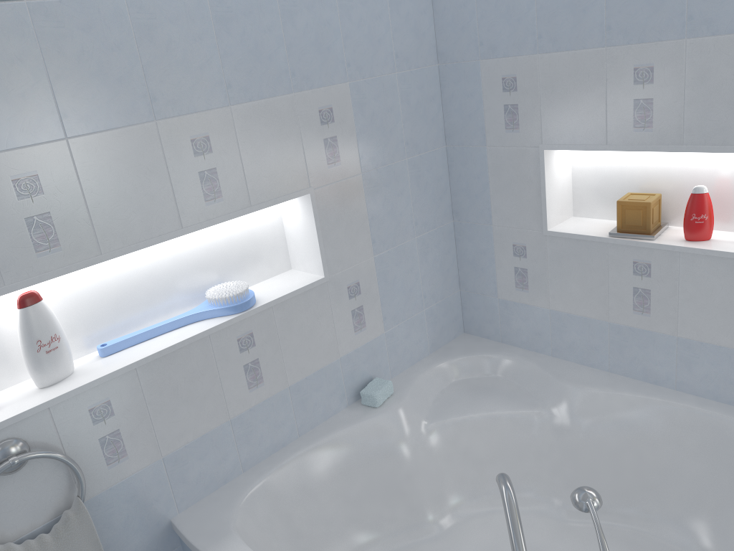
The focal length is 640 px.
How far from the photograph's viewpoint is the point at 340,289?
2.42 meters

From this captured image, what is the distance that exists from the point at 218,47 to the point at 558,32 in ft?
3.78

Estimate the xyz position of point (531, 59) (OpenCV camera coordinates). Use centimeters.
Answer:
(59, -78, 230)

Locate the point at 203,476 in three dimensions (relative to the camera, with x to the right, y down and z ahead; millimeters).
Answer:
(-543, 667, 2115)

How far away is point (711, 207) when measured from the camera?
2.11 metres

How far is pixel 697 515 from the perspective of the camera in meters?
2.19

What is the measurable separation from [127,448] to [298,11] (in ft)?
4.87

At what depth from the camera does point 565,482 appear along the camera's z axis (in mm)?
2416

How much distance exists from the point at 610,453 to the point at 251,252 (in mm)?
1521

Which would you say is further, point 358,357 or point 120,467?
point 358,357

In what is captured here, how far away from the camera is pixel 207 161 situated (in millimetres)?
1947

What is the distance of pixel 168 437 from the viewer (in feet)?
6.56

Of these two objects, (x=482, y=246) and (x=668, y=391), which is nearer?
(x=668, y=391)

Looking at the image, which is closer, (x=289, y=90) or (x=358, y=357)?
(x=289, y=90)

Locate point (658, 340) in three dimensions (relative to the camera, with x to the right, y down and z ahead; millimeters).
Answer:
(1060, 236, 2313)

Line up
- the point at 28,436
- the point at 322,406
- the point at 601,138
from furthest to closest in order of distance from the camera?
the point at 322,406, the point at 601,138, the point at 28,436

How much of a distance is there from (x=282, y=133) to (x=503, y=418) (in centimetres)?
138

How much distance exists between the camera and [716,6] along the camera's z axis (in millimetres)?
1831

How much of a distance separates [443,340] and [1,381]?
1770mm

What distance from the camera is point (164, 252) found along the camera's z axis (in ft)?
6.90

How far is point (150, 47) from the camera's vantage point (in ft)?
5.82

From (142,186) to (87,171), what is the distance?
157mm

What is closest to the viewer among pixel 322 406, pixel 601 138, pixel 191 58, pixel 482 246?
pixel 191 58
